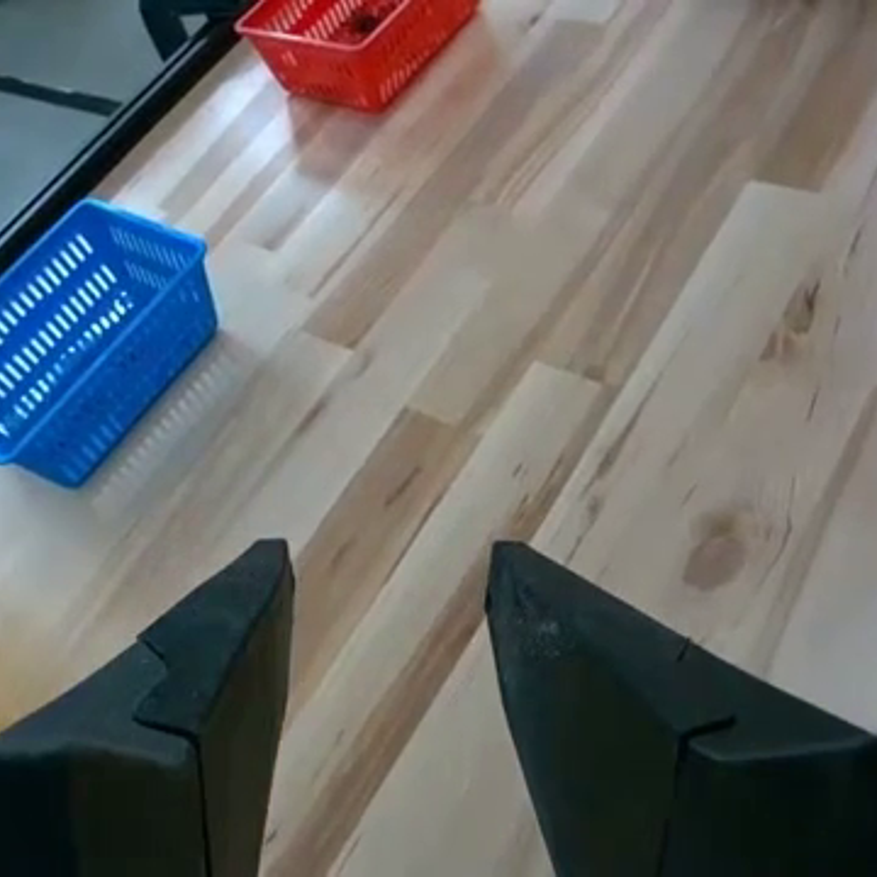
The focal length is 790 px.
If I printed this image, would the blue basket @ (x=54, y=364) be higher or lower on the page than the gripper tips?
higher
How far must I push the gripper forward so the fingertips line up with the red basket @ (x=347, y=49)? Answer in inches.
around 17.0 in
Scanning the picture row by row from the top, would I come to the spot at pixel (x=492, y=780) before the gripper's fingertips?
no
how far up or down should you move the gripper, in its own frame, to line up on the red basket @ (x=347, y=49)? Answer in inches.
up 4.6 in
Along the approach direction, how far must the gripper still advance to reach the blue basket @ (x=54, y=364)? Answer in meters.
around 0.369 m
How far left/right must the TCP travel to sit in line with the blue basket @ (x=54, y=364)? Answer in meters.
left 0.176 m
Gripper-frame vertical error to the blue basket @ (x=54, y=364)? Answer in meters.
down 0.062 m
